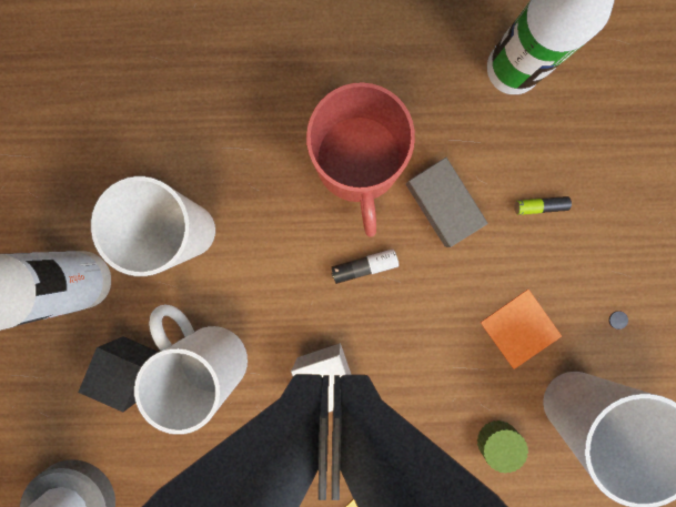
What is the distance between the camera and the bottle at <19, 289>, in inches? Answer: About 12.5 inches.
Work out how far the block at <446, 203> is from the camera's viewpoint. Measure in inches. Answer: About 15.8 inches.
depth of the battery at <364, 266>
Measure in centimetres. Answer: About 41.3 centimetres.
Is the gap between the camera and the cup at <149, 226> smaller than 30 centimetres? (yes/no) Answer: No.
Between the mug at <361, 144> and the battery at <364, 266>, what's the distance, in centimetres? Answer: About 12.2 centimetres.
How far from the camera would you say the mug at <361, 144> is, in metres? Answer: About 0.425 metres.
